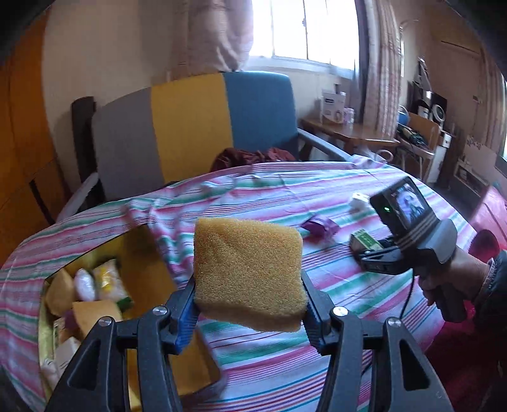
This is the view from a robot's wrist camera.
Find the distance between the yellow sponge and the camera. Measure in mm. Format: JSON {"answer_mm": 97}
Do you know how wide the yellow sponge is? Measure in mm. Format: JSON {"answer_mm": 54}
